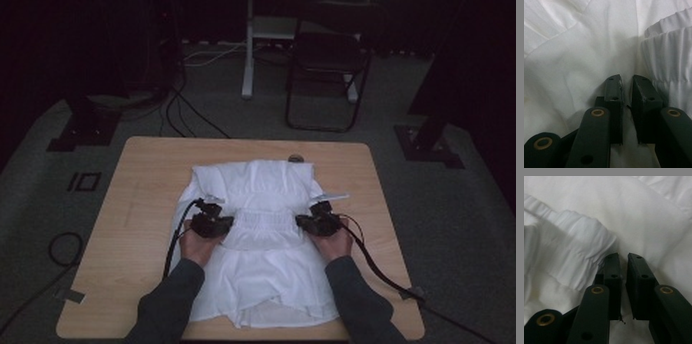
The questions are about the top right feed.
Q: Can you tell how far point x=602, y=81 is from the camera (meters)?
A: 0.127
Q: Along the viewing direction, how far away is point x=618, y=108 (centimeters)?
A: 8.2
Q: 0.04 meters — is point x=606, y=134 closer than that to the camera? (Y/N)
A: N
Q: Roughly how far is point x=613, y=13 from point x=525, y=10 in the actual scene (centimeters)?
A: 8.4
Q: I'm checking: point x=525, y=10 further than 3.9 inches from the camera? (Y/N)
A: Y
